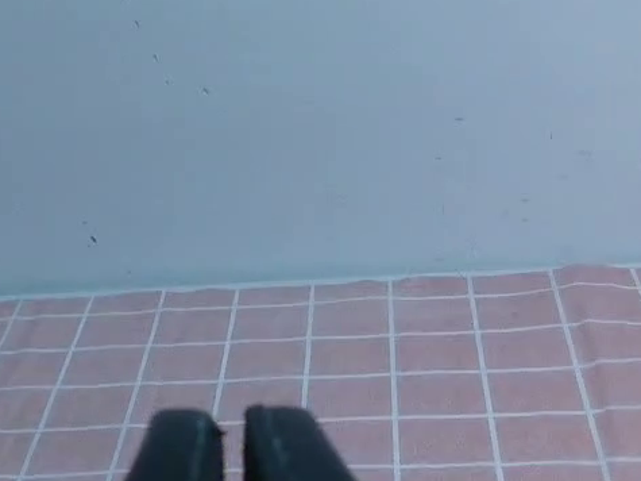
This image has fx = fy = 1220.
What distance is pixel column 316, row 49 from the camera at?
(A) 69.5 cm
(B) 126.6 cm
A
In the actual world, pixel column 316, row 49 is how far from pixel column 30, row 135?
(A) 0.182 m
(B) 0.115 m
A
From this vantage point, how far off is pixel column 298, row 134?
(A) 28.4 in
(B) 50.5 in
A
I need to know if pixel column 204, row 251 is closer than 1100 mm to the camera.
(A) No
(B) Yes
B
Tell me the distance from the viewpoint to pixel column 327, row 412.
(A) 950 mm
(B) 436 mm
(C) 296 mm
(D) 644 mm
D
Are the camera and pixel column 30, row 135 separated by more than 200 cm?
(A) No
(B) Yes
A
